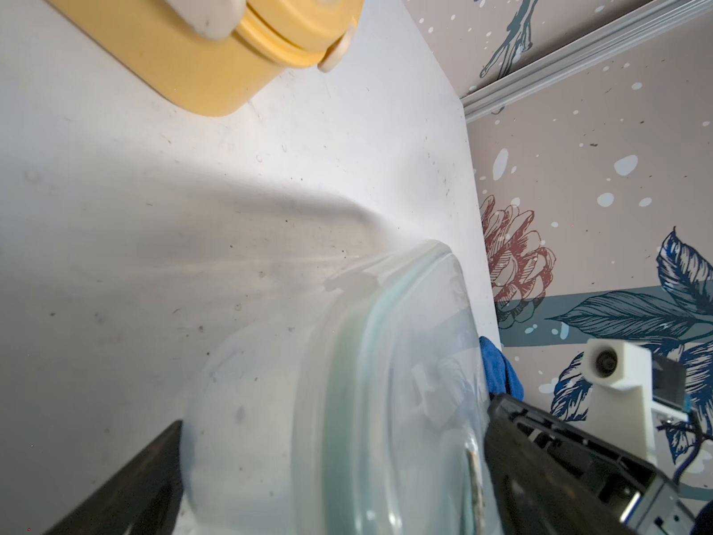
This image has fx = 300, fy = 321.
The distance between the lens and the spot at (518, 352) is 63.2 cm.
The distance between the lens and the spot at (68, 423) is 8.7 cm.
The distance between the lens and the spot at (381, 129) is 30.7 cm.
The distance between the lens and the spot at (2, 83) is 8.4 cm.
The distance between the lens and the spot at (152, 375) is 10.7 cm.
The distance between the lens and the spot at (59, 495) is 8.3 cm.
